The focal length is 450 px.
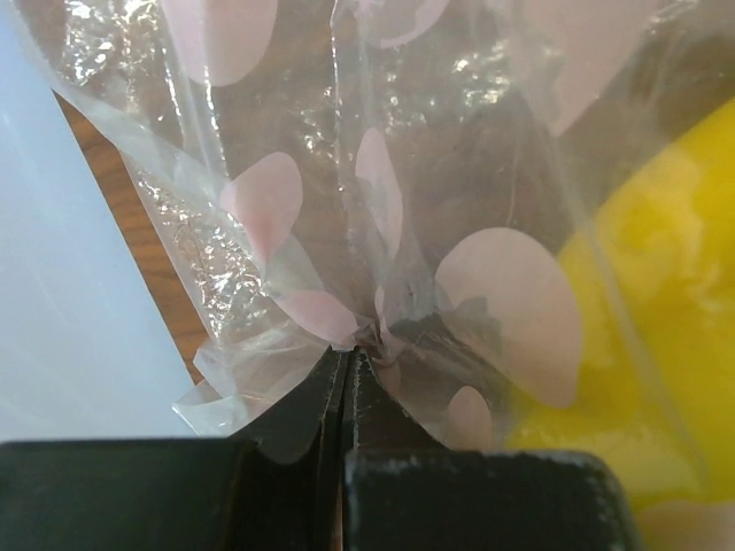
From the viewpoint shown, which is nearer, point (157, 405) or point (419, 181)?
point (419, 181)

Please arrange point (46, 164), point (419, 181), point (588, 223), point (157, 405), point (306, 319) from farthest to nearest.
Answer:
point (157, 405) → point (46, 164) → point (306, 319) → point (419, 181) → point (588, 223)

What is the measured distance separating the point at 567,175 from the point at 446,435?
8.2cm

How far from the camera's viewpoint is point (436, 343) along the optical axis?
0.135 meters

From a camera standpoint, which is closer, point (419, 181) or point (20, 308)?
point (419, 181)

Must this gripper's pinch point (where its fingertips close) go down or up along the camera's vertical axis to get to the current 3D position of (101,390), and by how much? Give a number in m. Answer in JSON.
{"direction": "down", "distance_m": 0.039}

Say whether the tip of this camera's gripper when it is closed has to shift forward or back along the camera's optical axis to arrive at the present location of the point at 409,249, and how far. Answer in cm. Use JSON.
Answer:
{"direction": "back", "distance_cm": 1.8}

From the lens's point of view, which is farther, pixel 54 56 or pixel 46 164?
pixel 46 164

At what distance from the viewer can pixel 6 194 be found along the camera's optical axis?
19.3 centimetres

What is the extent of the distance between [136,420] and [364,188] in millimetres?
215

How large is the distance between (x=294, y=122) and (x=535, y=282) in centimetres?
8.5

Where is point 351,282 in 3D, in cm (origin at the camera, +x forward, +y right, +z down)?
(14.1, -0.7, 0.1)

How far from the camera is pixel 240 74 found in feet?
0.435

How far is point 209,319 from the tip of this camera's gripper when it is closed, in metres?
0.062

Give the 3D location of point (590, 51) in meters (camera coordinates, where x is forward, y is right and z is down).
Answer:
(0.097, 0.047, -0.050)

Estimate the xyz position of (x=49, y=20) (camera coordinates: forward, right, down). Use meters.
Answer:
(0.153, -0.112, -0.089)

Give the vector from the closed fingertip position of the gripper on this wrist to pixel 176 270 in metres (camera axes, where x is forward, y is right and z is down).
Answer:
(0.033, -0.073, -0.028)

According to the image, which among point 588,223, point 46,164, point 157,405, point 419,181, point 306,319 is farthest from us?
point 157,405

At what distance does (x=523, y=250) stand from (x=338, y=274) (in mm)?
57

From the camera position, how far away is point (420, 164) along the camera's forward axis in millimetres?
123

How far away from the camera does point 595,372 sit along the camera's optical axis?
10.9 cm

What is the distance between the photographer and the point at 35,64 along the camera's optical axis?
0.524 ft

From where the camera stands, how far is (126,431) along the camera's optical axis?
0.868ft

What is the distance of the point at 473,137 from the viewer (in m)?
0.116

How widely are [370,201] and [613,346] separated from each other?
7.5cm

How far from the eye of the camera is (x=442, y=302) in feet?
0.423

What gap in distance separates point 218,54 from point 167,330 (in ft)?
0.429
